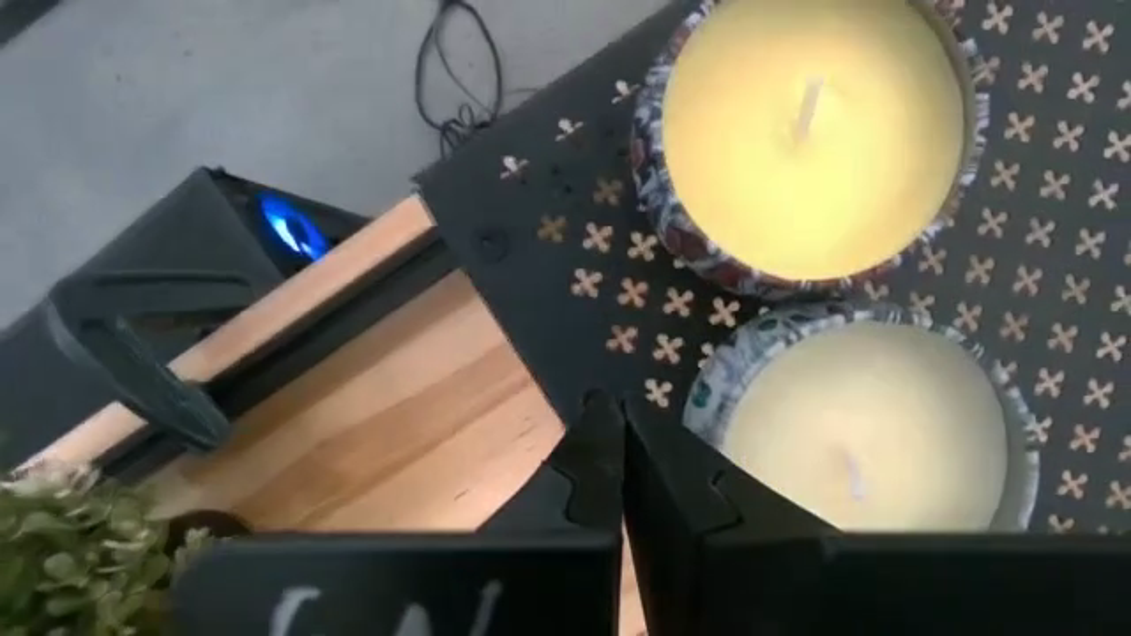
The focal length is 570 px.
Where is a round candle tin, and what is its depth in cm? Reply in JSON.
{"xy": [684, 239], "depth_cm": 10.7}
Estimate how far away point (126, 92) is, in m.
1.131
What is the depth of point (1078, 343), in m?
0.134
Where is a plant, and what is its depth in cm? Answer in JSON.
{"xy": [89, 571], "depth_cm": 16.4}
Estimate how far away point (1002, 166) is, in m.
0.133
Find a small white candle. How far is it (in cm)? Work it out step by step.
Position in the image: (866, 431)
Endpoints: (731, 422), (1005, 429)
Apparent size = sqrt((1005 - 731)^2 + (429 - 422)^2) = 274 px
True size ≈ 5.1 cm
Distance from the camera = focal length * true size / apparent size = 570 * 5.1 / 274 = 10.6 cm
